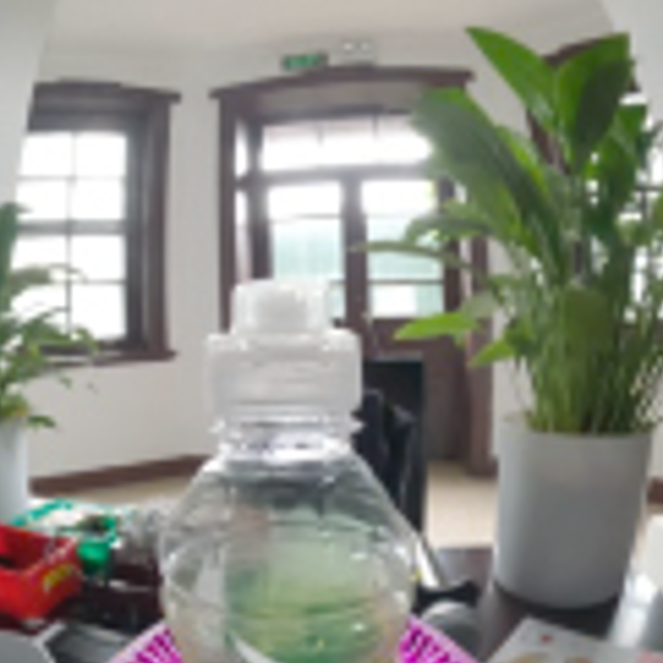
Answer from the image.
more distant of the surface at (320, 150) / the surface at (73, 238): the surface at (320, 150)
point-to-point distance the surface at (73, 238)–the surface at (101, 380): 3.5 ft
range to the surface at (68, 583): 1.1 ft
the surface at (101, 380) depth value: 9.9 ft
the surface at (326, 123) farther than the surface at (52, 397) by: 2.9 ft
straight-line distance the surface at (68, 583) to the surface at (320, 150): 12.2 ft
depth to the surface at (473, 73): 10.3 ft
